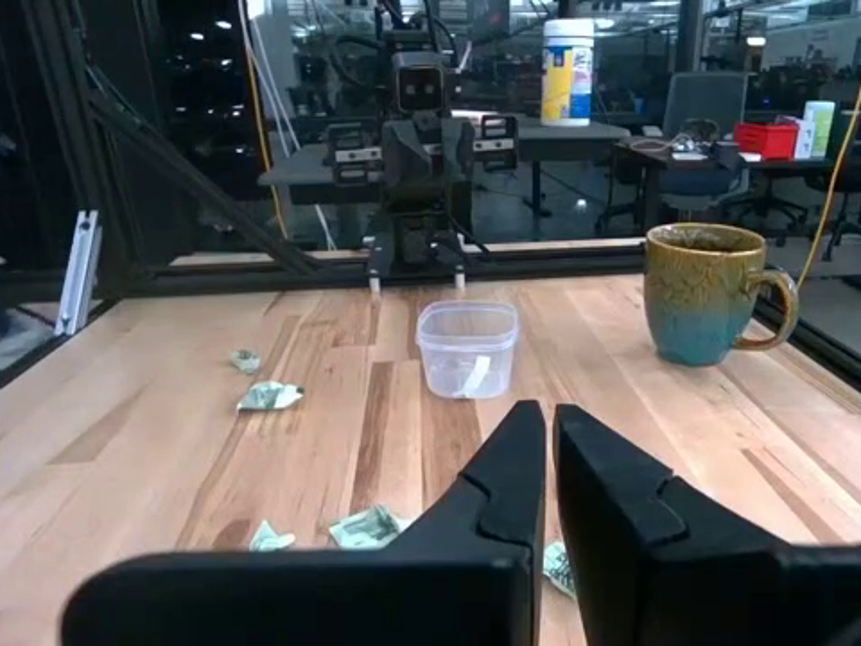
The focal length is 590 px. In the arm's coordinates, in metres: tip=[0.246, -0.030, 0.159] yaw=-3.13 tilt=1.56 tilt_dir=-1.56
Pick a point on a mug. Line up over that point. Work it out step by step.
Mug: pixel (707, 275)
Where the gripper would land: below the image
Offset right in the image ≈ 0.157 m
Offset up in the image ≈ 0.361 m
Image right, in the arm's axes = (cos(yaw), sin(yaw)) = (cos(-3.13), sin(-3.13)) = (-1.000, -0.012)
Image up, in the arm's axes = (-sin(yaw), cos(yaw)) = (0.012, -1.000)
Move = offset right × image right + offset up × image up = 0.157 × (-1.000, -0.012) + 0.361 × (0.012, -1.000) = (-0.153, -0.363) m
Goal = tip + move = (0.246, -0.030) + (-0.153, -0.363) = (0.093, -0.393) m
Distance to move = √((-0.153)² + (-0.363)²) = 0.394 m
Lined up before the move (within 0.02 m)? 0.394 ≥ 0.02, so no
